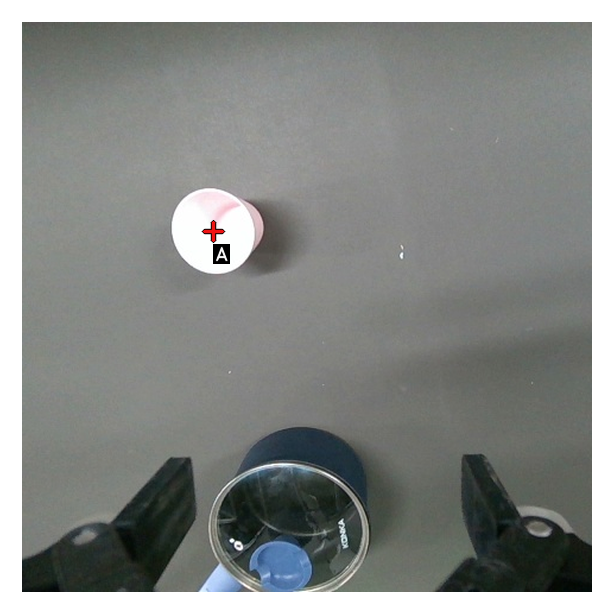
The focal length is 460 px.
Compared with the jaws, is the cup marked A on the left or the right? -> left
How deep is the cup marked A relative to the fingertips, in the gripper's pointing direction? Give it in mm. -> 329
